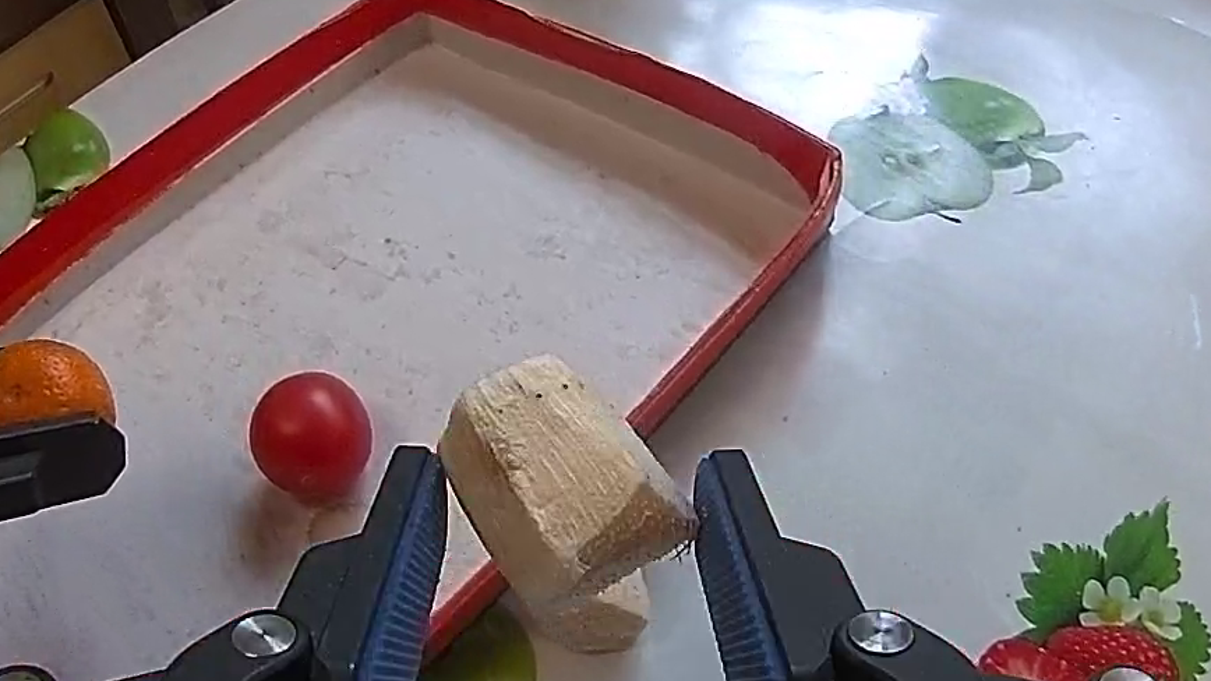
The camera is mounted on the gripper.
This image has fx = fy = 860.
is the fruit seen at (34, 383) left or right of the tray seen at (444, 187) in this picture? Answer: Left
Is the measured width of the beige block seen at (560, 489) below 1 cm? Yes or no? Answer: No
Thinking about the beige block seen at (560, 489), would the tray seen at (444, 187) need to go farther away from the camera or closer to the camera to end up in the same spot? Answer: Closer
